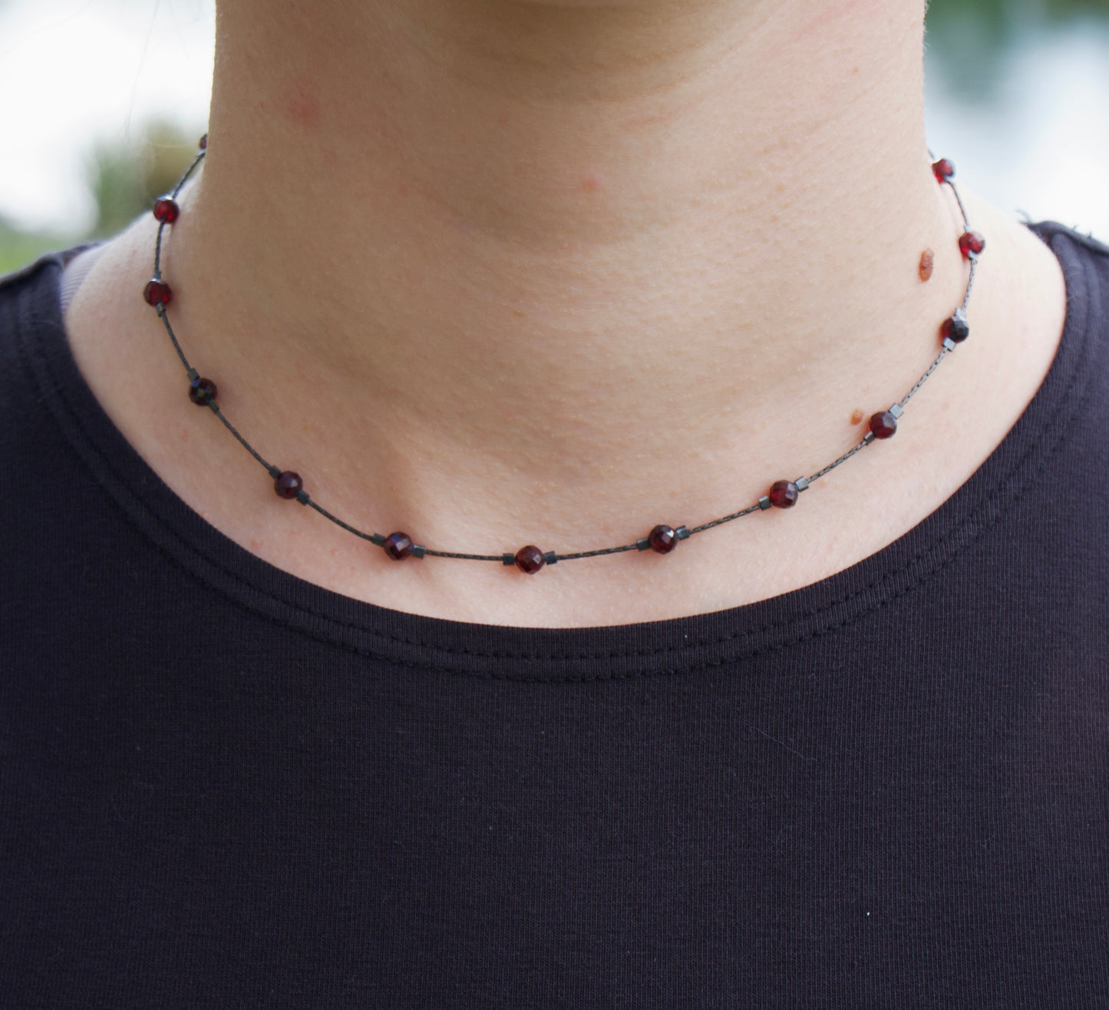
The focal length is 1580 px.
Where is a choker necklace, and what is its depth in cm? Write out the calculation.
Location: (536, 554)
Opposite edges: (196, 401), (909, 401)
Apparent size = 909 − 196 = 713 px
True size ≈ 11.0 cm
Distance = focal length × true size ÷ apparent size = 1580 × 11.0 ÷ 713 = 24.4 cm
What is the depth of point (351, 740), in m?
0.233
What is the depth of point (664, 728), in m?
0.230
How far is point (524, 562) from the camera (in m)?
0.239
